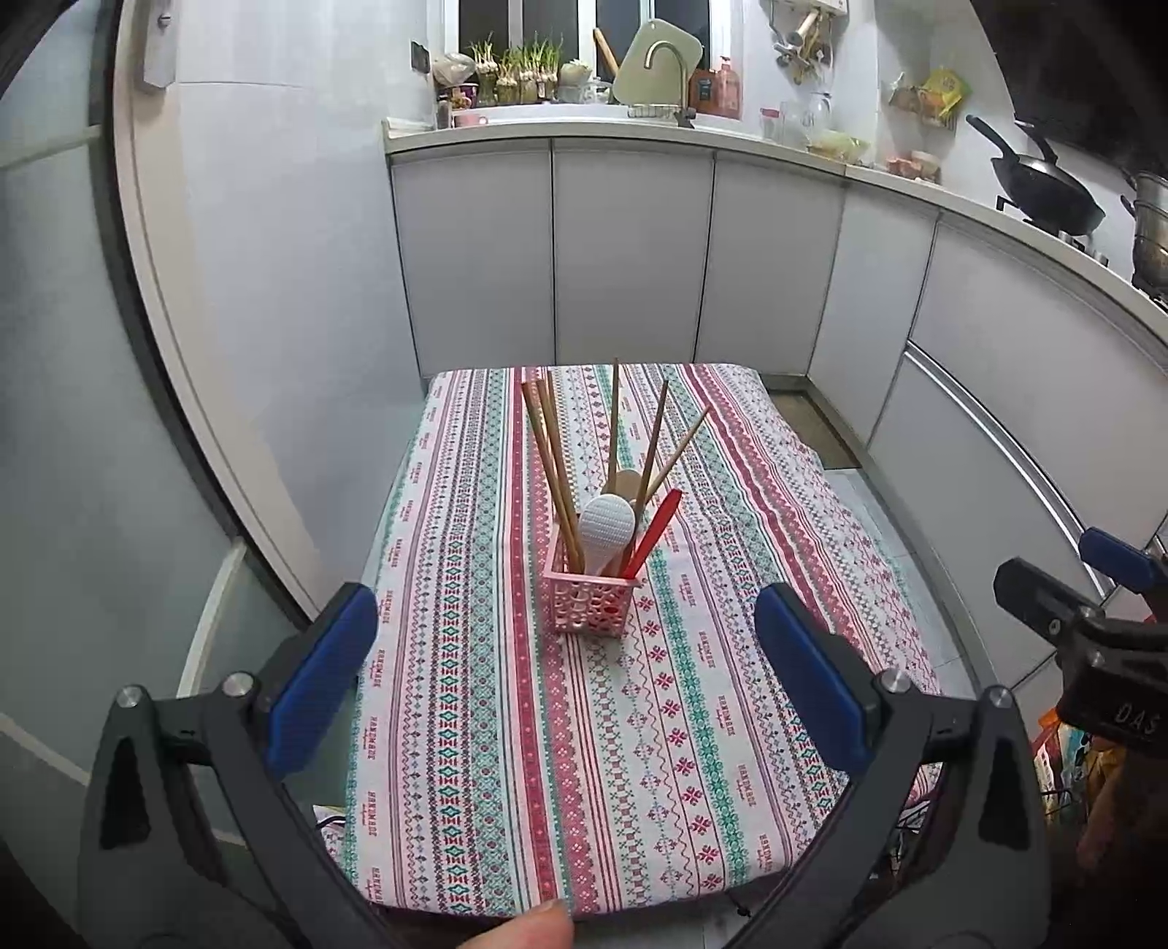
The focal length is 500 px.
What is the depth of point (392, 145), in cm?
81.3
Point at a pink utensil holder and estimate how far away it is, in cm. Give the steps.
Location: (585, 604)
Endpoints: (542, 574), (629, 605)
Size in pixels = √((629 - 542)² + (605 - 574)²) = 92 px
True size ≈ 8.0 cm
Depth = focal length × true size / size in pixels = 500 × 8.0 / 92 = 43.5 cm
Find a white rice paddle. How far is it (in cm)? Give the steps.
Location: (606, 525)
Endpoints: (606, 493), (606, 564)
Size in pixels = 564 - 493 = 71 px
True size ≈ 5.9 cm
Depth = focal length × true size / size in pixels = 500 × 5.9 / 71 = 41.5 cm
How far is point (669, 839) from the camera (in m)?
0.322
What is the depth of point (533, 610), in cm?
51.0
